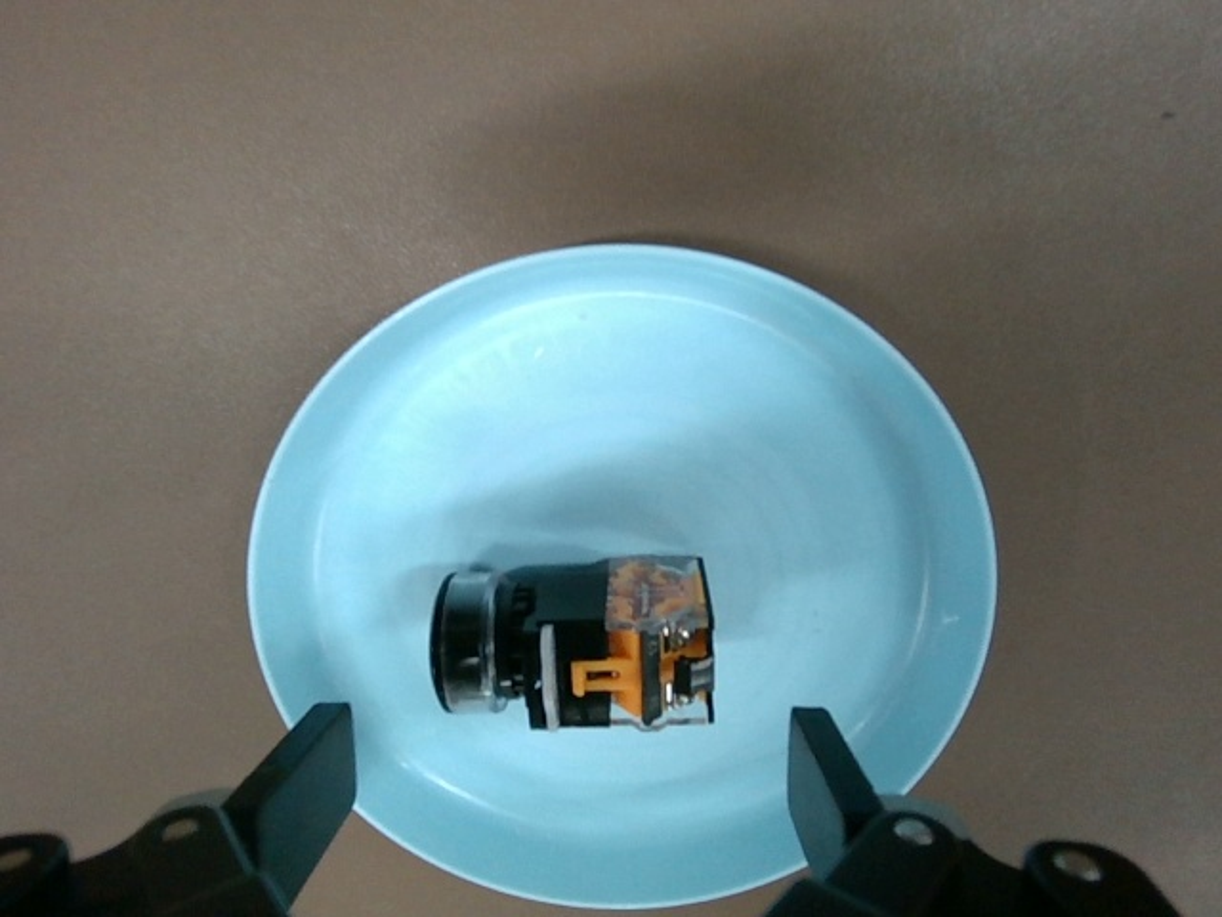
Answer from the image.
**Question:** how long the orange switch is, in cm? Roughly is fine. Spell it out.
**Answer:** Seven centimetres

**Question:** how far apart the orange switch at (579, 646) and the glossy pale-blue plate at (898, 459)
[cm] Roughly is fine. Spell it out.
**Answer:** Nine centimetres

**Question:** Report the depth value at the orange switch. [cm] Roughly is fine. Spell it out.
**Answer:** Seventeen centimetres

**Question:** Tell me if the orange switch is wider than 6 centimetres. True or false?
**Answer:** False

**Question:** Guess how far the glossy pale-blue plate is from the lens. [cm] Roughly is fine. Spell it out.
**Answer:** Eighteen centimetres

